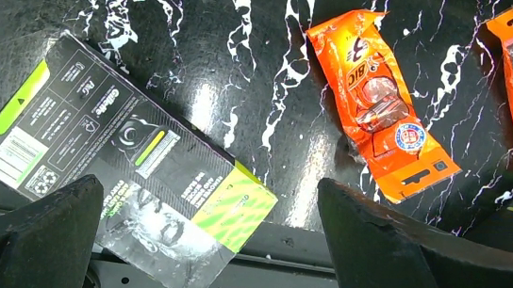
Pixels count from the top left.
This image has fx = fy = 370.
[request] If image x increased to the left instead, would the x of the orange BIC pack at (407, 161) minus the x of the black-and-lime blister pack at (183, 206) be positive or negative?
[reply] negative
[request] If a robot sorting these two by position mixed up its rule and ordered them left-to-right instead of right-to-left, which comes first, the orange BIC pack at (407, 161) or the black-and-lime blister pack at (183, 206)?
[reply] the black-and-lime blister pack
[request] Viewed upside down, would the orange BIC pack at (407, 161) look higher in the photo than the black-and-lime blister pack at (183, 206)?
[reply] no
